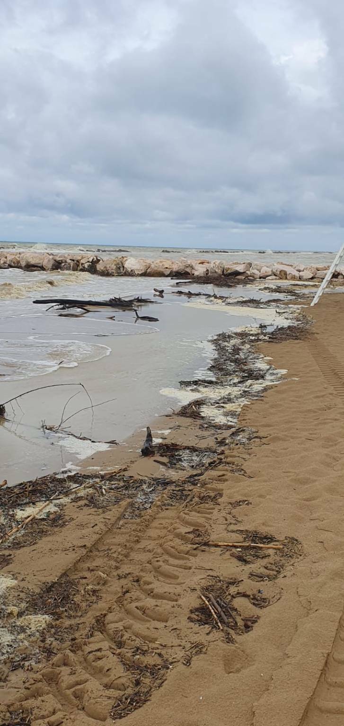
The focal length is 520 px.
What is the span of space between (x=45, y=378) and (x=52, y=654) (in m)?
5.16

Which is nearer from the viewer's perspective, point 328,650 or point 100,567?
point 328,650

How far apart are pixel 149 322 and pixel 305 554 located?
1070 cm

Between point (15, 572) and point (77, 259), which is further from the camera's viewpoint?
point (77, 259)

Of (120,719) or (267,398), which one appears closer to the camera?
(120,719)

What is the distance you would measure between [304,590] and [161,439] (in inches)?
102

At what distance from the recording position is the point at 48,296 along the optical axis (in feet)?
64.3

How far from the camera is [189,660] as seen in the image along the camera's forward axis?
2146 millimetres

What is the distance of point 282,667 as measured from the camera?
2051 millimetres

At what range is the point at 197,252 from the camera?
7900cm

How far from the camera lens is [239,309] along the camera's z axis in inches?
642

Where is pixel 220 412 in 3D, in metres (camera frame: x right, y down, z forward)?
(0.54, 0.56, 5.86)

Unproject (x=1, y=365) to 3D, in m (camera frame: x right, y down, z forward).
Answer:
(-2.59, 0.04, 7.87)

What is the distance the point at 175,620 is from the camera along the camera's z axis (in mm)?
2438

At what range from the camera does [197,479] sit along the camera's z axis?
4.11m

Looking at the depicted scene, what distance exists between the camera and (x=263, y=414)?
5688 millimetres

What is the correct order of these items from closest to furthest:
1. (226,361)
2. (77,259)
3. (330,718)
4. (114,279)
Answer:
(330,718)
(226,361)
(114,279)
(77,259)

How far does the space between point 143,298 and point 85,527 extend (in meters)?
15.7

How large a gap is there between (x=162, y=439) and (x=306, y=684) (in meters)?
3.17

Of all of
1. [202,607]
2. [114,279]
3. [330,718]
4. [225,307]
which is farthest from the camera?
[114,279]

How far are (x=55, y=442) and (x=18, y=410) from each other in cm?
105

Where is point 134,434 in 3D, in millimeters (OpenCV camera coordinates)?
(-374, 704, 5137)

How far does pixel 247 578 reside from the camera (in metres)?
2.74
